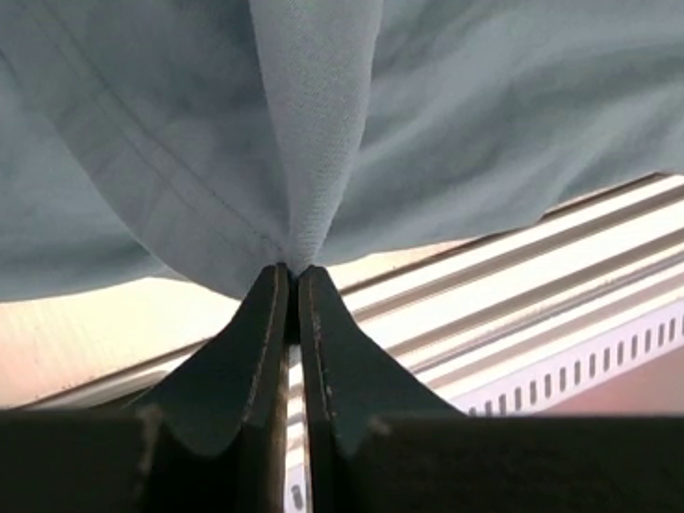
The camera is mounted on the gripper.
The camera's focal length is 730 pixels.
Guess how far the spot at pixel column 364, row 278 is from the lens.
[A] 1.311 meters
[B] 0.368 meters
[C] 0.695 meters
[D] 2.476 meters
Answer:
B
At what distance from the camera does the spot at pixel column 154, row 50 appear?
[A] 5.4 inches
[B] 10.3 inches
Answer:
B
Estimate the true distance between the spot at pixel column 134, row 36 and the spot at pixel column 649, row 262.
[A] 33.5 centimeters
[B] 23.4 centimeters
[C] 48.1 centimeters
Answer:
A
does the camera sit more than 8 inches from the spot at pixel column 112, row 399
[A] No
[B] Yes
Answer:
B
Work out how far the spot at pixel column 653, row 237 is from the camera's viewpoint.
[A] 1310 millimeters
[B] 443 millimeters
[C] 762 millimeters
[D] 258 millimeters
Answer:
B
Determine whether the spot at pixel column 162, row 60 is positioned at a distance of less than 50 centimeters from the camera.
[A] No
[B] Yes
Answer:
B
